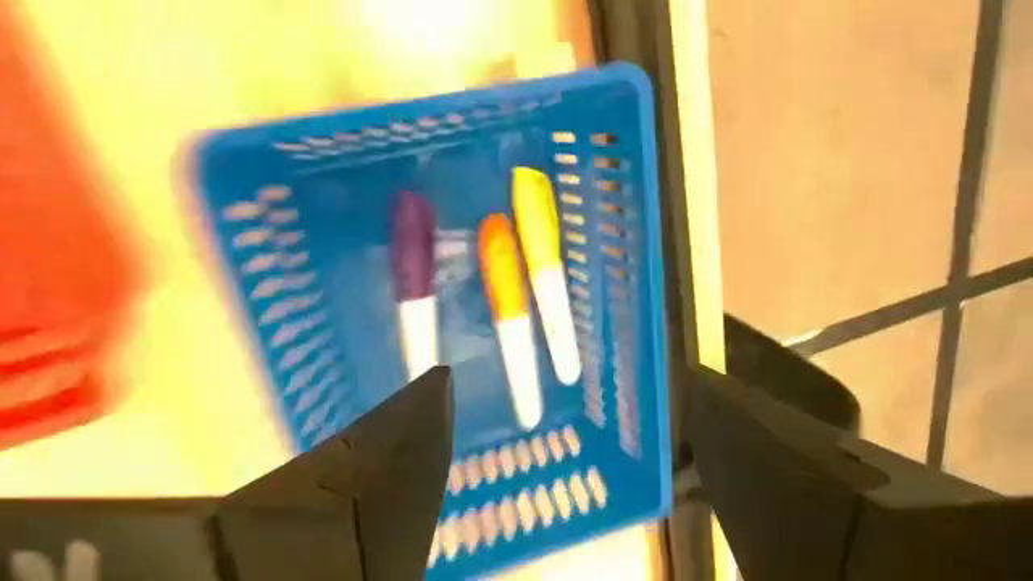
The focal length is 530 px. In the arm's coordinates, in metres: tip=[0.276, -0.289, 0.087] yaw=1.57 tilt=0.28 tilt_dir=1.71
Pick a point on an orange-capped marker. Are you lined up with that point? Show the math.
Orange-capped marker: pixel (501, 255)
Going straight down, the gripper lands at: (480, 268)
Offset right in the image ≈ 0.007 m
Offset up in the image ≈ 0.005 m
Image right, in the arm's axes = (cos(yaw), sin(yaw)) = (cos(1.57), sin(1.57)) = (0.001, 1.000)
Image up, in the arm's axes = (-sin(yaw), cos(yaw)) = (-1.000, 0.001)
Move = offset right × image right + offset up × image up = 0.007 × (0.001, 1.000) + 0.005 × (-1.000, 0.001) = (-0.005, 0.007) m
Goal = tip + move = (0.276, -0.289) + (-0.005, 0.007) = (0.271, -0.282) m
Length of the move = √((-0.005)² + 0.007²) = 0.009 m
Lined up (within 0.02 m)? 0.009 < 0.02, so yes
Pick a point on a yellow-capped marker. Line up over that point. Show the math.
Yellow-capped marker: pixel (533, 186)
Going straight down, the gripper lands at: (480, 268)
Offset right in the image ≈ 0.018 m
Offset up in the image ≈ 0.030 m
Image right, in the arm's axes = (cos(yaw), sin(yaw)) = (cos(1.57), sin(1.57)) = (0.001, 1.000)
Image up, in the arm's axes = (-sin(yaw), cos(yaw)) = (-1.000, 0.001)
Move = offset right × image right + offset up × image up = 0.018 × (0.001, 1.000) + 0.030 × (-1.000, 0.001) = (-0.030, 0.018) m
Goal = tip + move = (0.276, -0.289) + (-0.030, 0.018) = (0.246, -0.271) m
Length of the move = √((-0.030)² + 0.018²) = 0.035 m
Lined up before moving (within 0.02 m)? 0.035 ≥ 0.02, so no
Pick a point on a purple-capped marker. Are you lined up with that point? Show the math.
Purple-capped marker: pixel (414, 212)
Going straight down, the gripper lands at: (480, 268)
Offset right in the image ≈ -0.023 m
Offset up in the image ≈ 0.022 m
Image right, in the arm's axes = (cos(yaw), sin(yaw)) = (cos(1.57), sin(1.57)) = (0.001, 1.000)
Image up, in the arm's axes = (-sin(yaw), cos(yaw)) = (-1.000, 0.001)
Move = offset right × image right + offset up × image up = -0.023 × (0.001, 1.000) + 0.022 × (-1.000, 0.001) = (-0.022, -0.023) m
Goal = tip + move = (0.276, -0.289) + (-0.022, -0.023) = (0.254, -0.312) m
Length of the move = √((-0.022)² + (-0.023)²) = 0.032 m
Lined up (within 0.02 m)? 0.032 ≥ 0.02, so no
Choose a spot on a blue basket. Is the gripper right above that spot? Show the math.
Blue basket: pixel (307, 176)
Going straight down, the gripper lands at: (480, 268)
Offset right in the image ≈ -0.056 m
Offset up in the image ≈ 0.035 m
Image right, in the arm's axes = (cos(yaw), sin(yaw)) = (cos(1.57), sin(1.57)) = (0.001, 1.000)
Image up, in the arm's axes = (-sin(yaw), cos(yaw)) = (-1.000, 0.001)
Move = offset right × image right + offset up × image up = -0.056 × (0.001, 1.000) + 0.035 × (-1.000, 0.001) = (-0.035, -0.056) m
Goal = tip + move = (0.276, -0.289) + (-0.035, -0.056) = (0.241, -0.345) m
Length of the move = √((-0.035)² + (-0.056)²) = 0.066 m
Lined up (within 0.02 m)? 0.066 ≥ 0.02, so no
